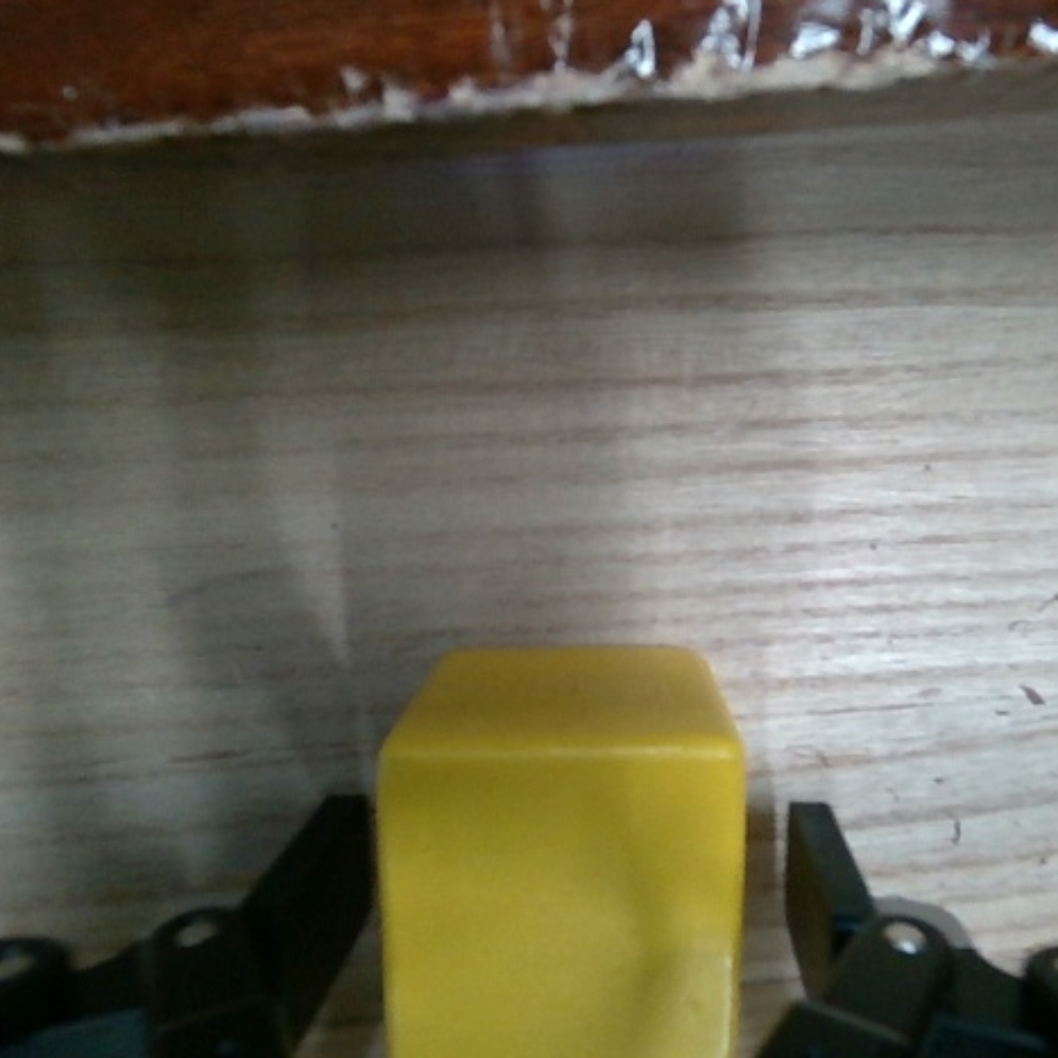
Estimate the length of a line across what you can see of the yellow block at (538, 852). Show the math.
Actual span ≈ 4.8 cm
Edges: (379, 852), (744, 852)
Span in the image = 744 - 379 = 365 px
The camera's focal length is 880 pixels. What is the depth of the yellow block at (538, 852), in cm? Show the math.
Depth = focal length × actual span / span in the image = 880 × 4.8 / 365 = 11.6 cm
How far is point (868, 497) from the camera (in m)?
0.162
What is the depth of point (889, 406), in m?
0.160
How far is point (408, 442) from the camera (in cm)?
15.6
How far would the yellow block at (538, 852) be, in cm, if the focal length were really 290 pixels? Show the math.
Depth = focal length × actual span / span in the image = 290 × 4.8 / 365 = 3.8 cm
